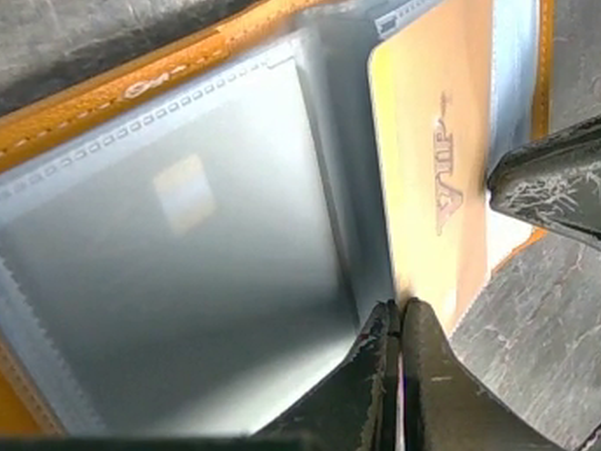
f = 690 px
**which is nearer, the spot at (364,346) or the gold card marked VIP at pixel (444,135)**
spot at (364,346)

**Which is nearer to the camera, would you say: the spot at (481,133) or the spot at (313,214)?**
spot at (313,214)

**How much farther than the spot at (35,170) is the spot at (600,364) from the camera? Use mm. Just the number.**
221

**Find the depth of the spot at (121,409). Use mm. Just the number.**
112

**Not the pixel distance, the real one: how far is the spot at (481,133) from the gold card marked VIP at pixel (444,135)? Use mm. Just the number.**
20

